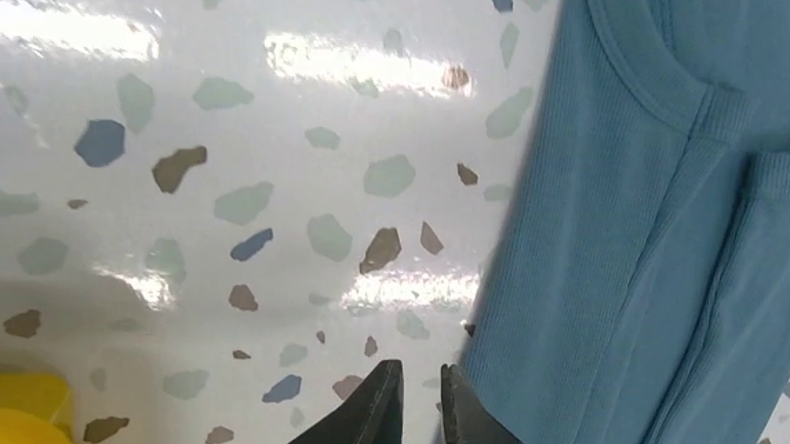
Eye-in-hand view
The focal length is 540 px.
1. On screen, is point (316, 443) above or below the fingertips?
below
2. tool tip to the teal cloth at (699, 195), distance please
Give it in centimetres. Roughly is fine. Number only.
17
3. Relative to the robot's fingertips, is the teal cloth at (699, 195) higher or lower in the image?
higher
